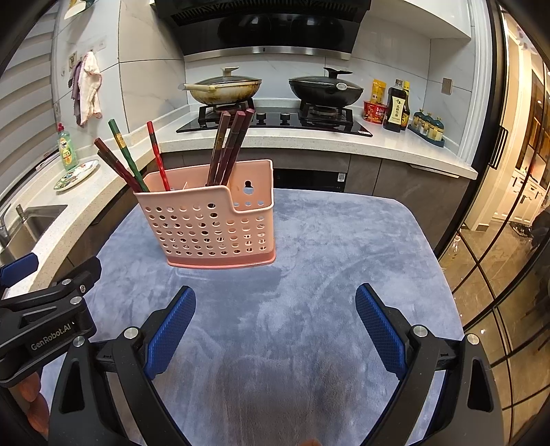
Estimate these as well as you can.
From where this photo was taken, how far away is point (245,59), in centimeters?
Its depth is about 86.6 cm.

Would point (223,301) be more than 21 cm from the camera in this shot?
yes

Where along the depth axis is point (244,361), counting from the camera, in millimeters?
That's 214 mm.

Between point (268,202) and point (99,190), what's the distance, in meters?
Approximately 0.456 m.

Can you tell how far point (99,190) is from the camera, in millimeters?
It's 397 mm away.

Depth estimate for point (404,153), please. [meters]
I'd estimate 0.611 m.

